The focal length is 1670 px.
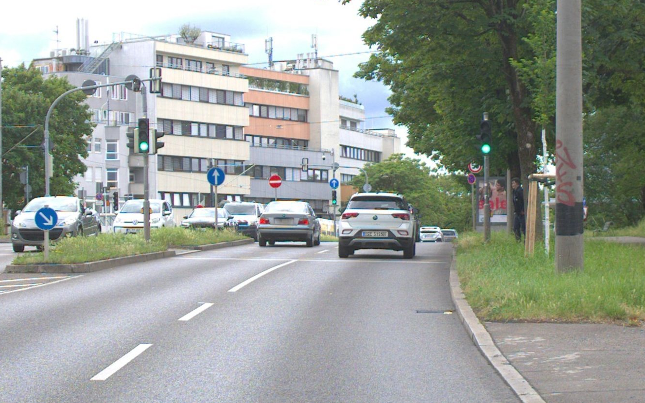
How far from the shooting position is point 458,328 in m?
18.9

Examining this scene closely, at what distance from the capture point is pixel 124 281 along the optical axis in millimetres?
26710

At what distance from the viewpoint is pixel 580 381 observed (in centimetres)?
1323

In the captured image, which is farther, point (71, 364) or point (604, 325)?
point (604, 325)

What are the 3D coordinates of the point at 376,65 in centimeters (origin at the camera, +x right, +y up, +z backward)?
(149, 371, -4579)

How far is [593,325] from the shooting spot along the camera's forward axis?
59.2ft

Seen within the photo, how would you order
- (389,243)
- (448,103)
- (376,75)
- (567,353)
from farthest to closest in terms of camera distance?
1. (448,103)
2. (376,75)
3. (389,243)
4. (567,353)

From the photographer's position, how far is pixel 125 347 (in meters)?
15.6

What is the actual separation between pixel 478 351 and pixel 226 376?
3.47 meters

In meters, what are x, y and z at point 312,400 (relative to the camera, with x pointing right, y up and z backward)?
(-0.08, -1.45, -12.21)

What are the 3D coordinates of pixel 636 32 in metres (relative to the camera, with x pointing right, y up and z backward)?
(6.33, 3.39, -33.73)

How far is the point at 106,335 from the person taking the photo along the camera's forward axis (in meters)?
16.8

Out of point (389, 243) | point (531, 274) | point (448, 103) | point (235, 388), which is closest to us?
point (235, 388)

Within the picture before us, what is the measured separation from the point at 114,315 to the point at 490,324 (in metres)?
4.46

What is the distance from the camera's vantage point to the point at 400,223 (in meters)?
38.5

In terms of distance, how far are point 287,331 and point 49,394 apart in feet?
19.8

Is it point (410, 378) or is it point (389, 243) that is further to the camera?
point (389, 243)

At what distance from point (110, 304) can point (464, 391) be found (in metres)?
9.32

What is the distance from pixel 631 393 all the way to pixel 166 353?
15.7 ft

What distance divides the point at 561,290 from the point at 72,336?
5.97m

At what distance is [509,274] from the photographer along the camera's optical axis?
24523mm

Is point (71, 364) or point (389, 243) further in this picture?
point (389, 243)

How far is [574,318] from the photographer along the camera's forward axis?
1831 centimetres
